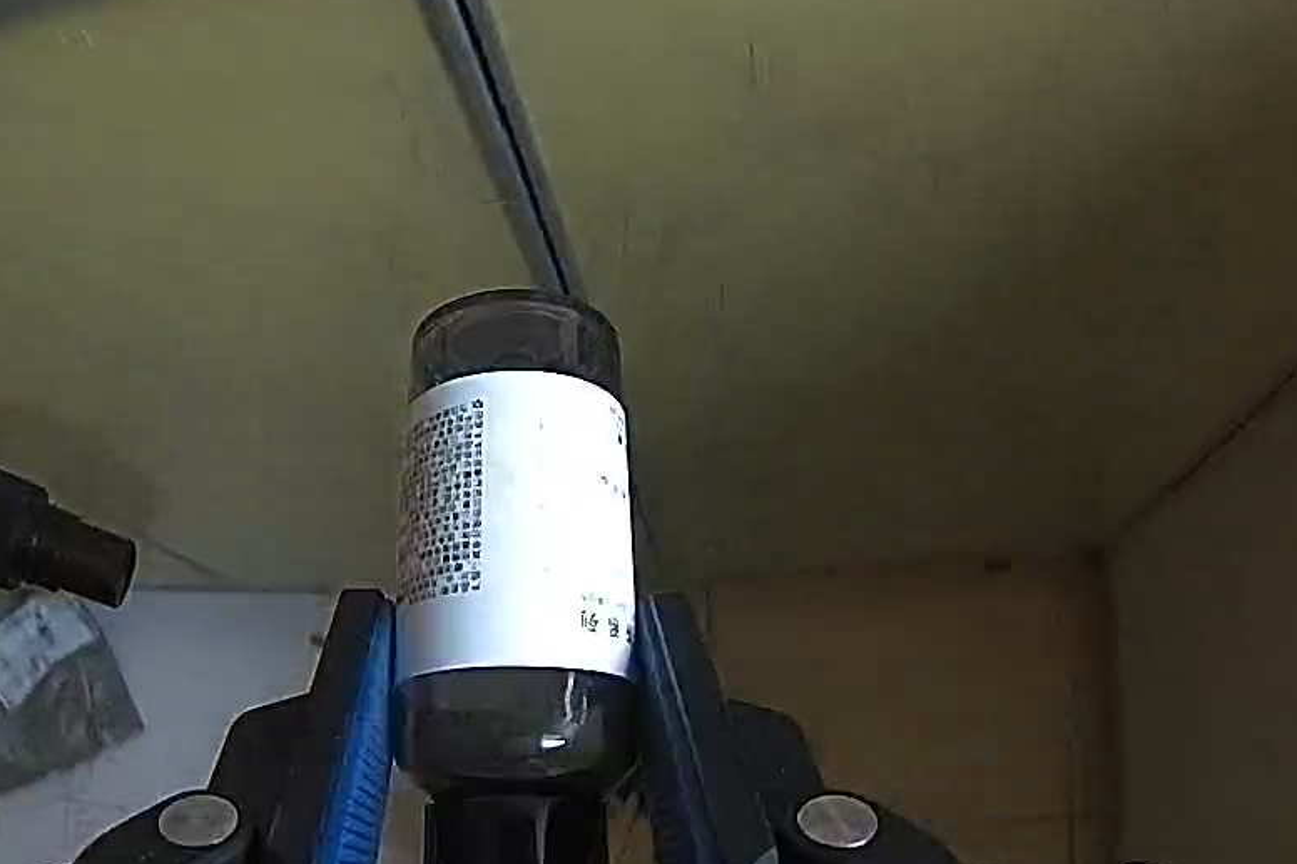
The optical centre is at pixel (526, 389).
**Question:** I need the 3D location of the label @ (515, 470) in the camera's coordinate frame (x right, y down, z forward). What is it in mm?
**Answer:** 2, 11, 115

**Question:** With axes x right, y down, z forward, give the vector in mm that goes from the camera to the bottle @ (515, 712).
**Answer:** 2, 35, 101

